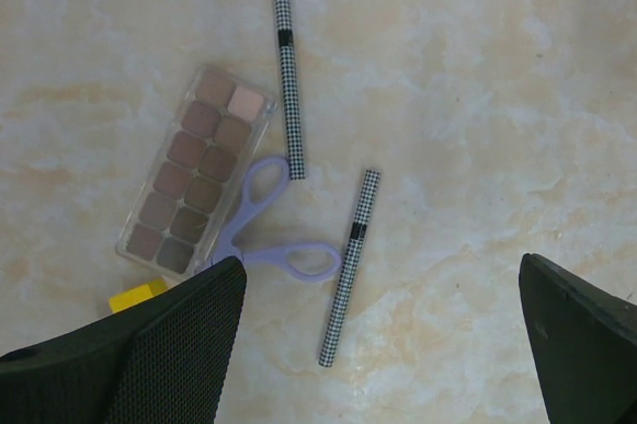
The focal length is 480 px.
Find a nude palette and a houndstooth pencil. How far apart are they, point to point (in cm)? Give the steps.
Nude palette: pixel (217, 128), depth ≈ 29.8 cm
Houndstooth pencil: pixel (372, 176), depth ≈ 30.4 cm
Gap across the image ≈ 10.2 cm
Depth gap = 30.4 - 29.8 = 0.6 cm
Straight-line distance = √(gap across the image² + depth gap²) = √(10.2² + 0.6²) = 10.2 cm
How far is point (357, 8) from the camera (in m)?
0.308
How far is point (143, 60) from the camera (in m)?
0.297
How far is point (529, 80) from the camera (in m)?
0.318
